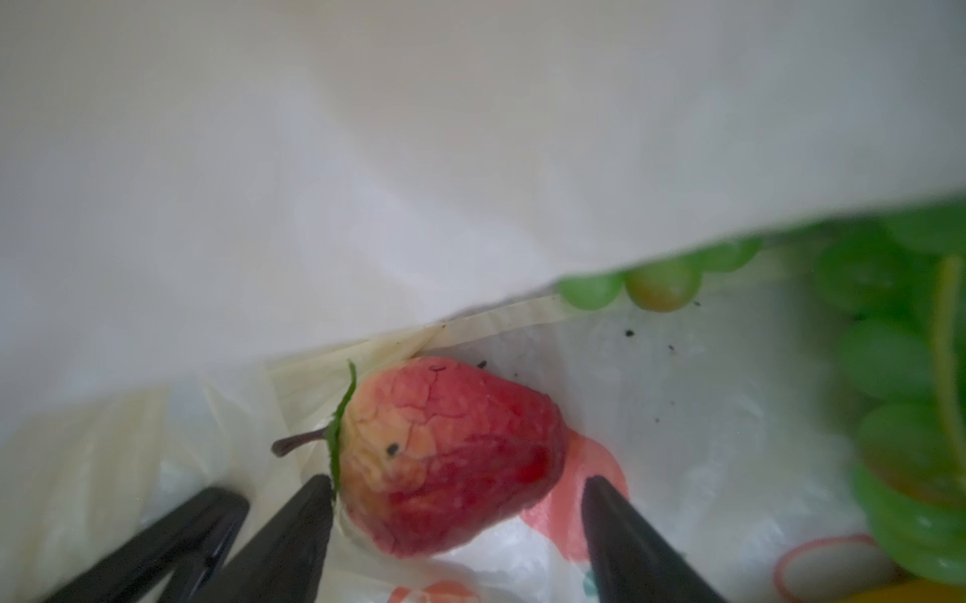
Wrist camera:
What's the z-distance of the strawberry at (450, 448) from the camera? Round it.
9 centimeters.
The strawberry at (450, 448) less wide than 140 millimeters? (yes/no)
Yes.
